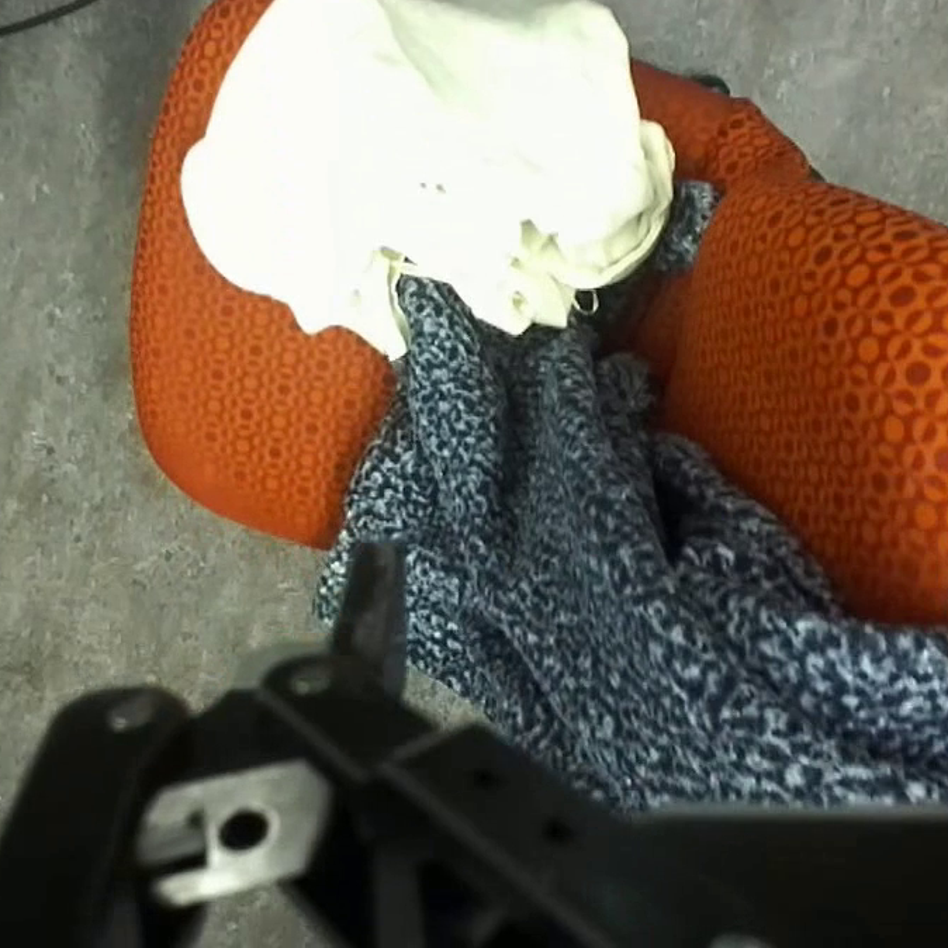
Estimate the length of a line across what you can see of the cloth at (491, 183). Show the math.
Physical span: about 34.9 cm
Endpoints: (233, 60), (643, 256)
Apparent span = sqrt((643 - 233)^2 + (256 - 60)^2) = 454 px
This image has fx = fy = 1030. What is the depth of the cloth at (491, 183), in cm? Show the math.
Depth = focal length * physical span / apparent span = 1030 * 34.9 / 454 = 79.2 cm
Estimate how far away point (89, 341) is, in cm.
146.6
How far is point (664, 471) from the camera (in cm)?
66.7
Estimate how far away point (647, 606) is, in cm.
52.1
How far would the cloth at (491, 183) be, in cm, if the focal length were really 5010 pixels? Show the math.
Depth = focal length * physical span / apparent span = 5010 * 34.9 / 454 = 385.1 cm
